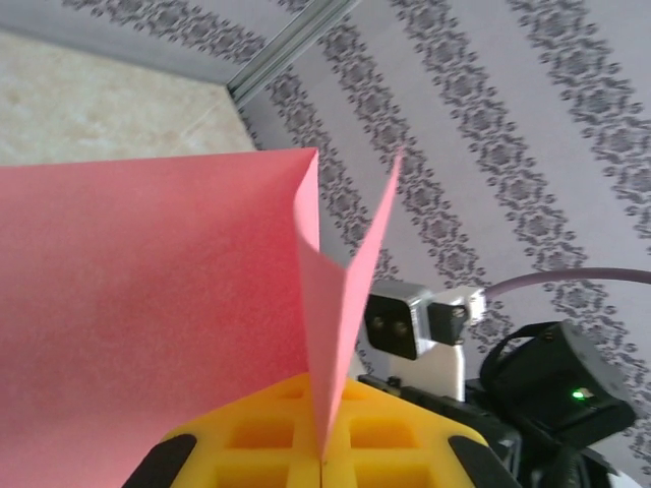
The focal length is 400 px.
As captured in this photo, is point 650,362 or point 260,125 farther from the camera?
point 260,125

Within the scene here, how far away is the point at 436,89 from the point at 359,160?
0.551 feet

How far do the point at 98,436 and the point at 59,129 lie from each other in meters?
0.394

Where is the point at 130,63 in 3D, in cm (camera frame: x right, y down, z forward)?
(-26.9, -26.3, 56.6)

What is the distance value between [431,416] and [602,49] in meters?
0.636

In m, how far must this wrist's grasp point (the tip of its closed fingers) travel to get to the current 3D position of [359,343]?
0.658

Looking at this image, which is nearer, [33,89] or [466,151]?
[33,89]

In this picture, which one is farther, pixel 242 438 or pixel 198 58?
pixel 198 58

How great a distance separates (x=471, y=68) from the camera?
0.595 metres

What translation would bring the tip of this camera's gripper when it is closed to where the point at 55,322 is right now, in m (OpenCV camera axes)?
(-0.096, -0.007, 0.049)

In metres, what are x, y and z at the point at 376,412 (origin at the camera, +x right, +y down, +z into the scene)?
(0.010, 0.029, 0.071)

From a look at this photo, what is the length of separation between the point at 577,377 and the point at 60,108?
52.8cm

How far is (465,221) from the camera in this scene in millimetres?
636

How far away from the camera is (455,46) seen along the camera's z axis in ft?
1.971

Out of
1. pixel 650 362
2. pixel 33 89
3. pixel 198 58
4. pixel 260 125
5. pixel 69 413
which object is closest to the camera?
pixel 69 413

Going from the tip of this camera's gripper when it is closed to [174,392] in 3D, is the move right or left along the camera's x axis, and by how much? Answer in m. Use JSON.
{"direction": "left", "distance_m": 0.053}

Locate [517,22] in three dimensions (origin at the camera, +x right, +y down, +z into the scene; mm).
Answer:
(279, -316, 556)

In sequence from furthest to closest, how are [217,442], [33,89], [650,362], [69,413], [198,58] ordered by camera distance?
[198,58]
[650,362]
[33,89]
[69,413]
[217,442]

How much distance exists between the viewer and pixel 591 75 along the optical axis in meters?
0.526

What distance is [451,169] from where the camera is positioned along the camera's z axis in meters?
0.634

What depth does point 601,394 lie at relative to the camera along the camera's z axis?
214 millimetres

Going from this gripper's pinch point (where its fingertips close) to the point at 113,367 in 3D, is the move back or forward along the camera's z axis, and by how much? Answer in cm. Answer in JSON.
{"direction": "forward", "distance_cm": 5.0}

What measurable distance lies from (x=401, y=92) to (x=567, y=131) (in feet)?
0.825

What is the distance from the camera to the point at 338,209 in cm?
74.0

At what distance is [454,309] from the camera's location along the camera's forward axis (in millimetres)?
223

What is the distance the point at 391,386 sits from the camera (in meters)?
0.246

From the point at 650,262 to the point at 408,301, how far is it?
0.503m
